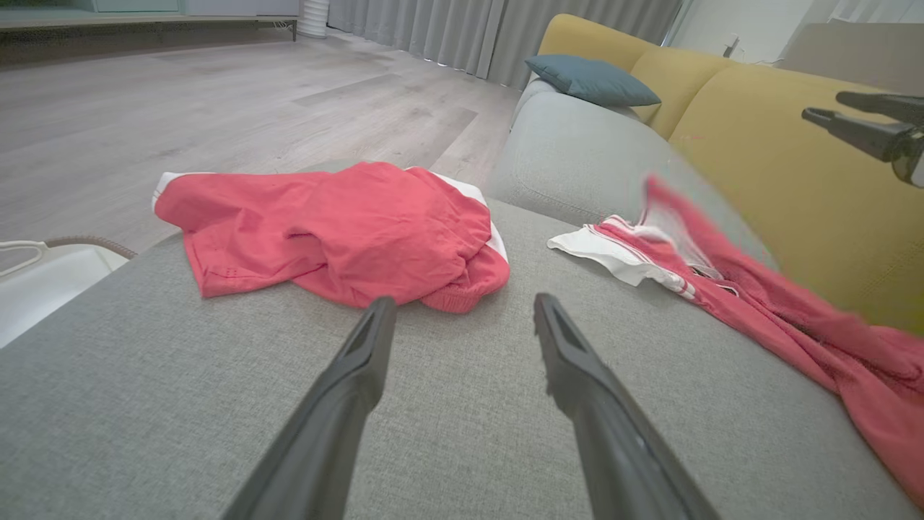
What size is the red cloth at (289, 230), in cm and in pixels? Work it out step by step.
Actual span ≈ 24.7 cm
Opposite edges: (174, 224), (487, 241)
Apparent span = √((487 − 174)² + (241 − 224)²) = 313 px
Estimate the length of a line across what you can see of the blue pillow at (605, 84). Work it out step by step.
Actual span ≈ 63.3 cm
Opposite edges: (528, 59), (659, 102)
Apparent span = √((659 − 528)² + (102 − 59)²) = 138 px
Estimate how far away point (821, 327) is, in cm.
33.6
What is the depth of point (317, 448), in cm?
6.2
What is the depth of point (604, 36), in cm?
230.8
